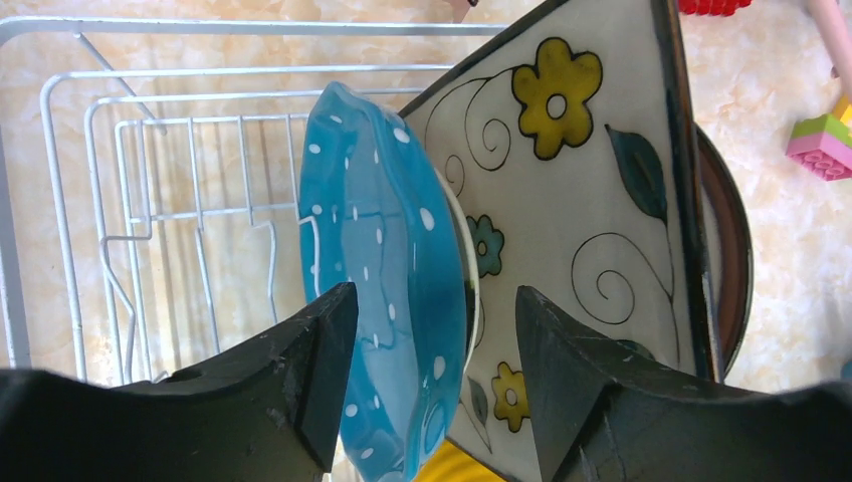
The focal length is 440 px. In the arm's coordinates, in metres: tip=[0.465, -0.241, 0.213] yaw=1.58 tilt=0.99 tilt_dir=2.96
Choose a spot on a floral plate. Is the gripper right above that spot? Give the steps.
Floral plate: at (552, 125)
Where the gripper would land: (432, 297)
Gap right in the picture ≈ 0.058 m
Gap up in the picture ≈ 0.072 m
Picture right, in the arm's axes = (cos(yaw), sin(yaw)) = (cos(1.58), sin(1.58)) = (-0.009, 1.000)
Picture up, in the arm's axes = (-sin(yaw), cos(yaw)) = (-1.000, -0.009)
Move = gap right · picture right + gap up · picture up = 0.058 · (-0.009, 1.000) + 0.072 · (-1.000, -0.009) = (-0.073, 0.057) m
Target = tip + move = (0.465, -0.241) + (-0.073, 0.057) = (0.392, -0.184) m
Distance to move = √((-0.073)² + 0.057²) = 0.093 m
Lined up (within 0.02 m)? 0.093 ≥ 0.02, so no
